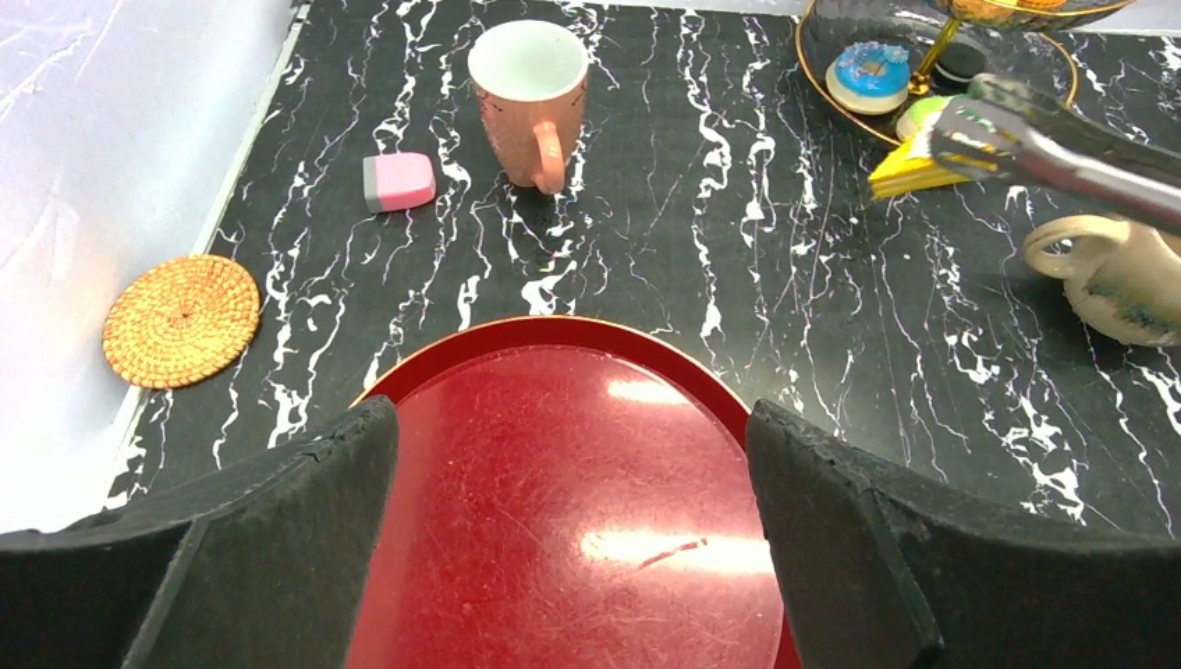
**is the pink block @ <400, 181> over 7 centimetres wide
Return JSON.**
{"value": false}

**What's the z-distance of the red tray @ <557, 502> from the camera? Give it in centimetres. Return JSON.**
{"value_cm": 37.2}

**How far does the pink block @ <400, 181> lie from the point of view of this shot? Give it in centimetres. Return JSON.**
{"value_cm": 46.3}

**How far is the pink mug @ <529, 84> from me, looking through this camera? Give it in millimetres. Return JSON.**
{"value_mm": 411}

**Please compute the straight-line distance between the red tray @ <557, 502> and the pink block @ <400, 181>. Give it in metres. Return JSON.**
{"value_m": 0.270}

